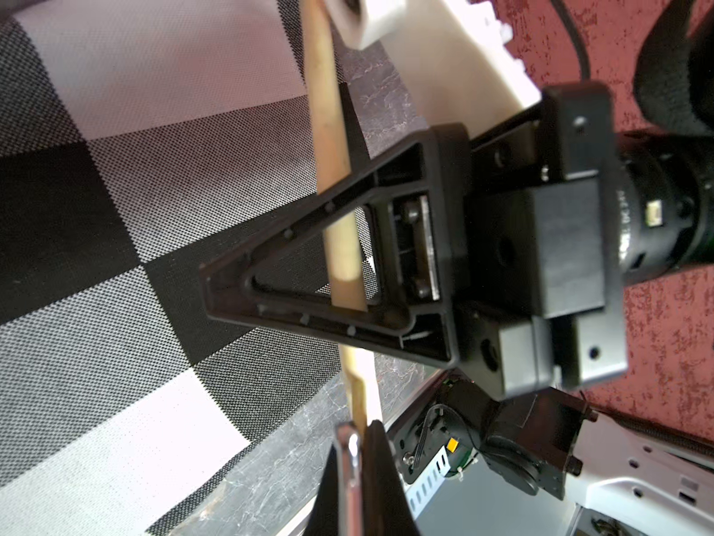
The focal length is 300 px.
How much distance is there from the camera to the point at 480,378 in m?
0.08

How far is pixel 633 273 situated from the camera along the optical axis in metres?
0.10

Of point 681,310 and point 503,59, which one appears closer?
point 503,59

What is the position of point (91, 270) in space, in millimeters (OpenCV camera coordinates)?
(-158, 1, 181)

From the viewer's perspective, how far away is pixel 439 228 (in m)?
0.08

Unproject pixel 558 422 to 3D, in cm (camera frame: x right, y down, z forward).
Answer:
(18.3, 13.1, 27.1)

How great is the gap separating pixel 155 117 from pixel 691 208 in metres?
0.27

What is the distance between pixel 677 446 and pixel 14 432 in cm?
78.5

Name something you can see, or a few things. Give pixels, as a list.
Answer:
- cream hanger (328, 116)

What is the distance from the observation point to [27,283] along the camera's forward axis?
0.17m

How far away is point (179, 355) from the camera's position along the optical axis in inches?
8.22

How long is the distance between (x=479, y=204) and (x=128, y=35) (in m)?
0.24

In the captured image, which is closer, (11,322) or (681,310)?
(11,322)

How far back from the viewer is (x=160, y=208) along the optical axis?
200 mm

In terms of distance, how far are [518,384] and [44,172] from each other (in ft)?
0.80

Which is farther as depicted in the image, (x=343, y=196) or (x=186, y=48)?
(x=186, y=48)

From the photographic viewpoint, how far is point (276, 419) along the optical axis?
0.823 feet

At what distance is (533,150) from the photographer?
6.8cm
